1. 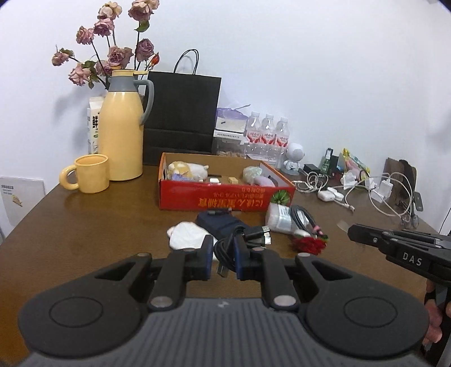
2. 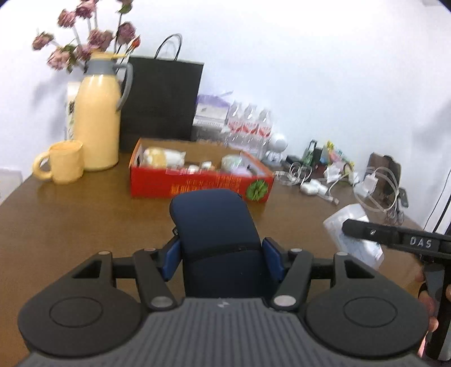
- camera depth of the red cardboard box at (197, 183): 42.8 cm
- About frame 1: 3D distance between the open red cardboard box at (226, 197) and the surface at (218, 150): 29.2 cm
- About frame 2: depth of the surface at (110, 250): 26.8 cm
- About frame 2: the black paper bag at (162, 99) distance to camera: 58.9 cm
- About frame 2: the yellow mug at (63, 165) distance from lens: 37.1 cm
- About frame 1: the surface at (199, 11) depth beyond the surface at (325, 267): 49.4 cm
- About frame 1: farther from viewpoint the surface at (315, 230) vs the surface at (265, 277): the surface at (315, 230)
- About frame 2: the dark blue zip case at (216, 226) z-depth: 13.2 cm
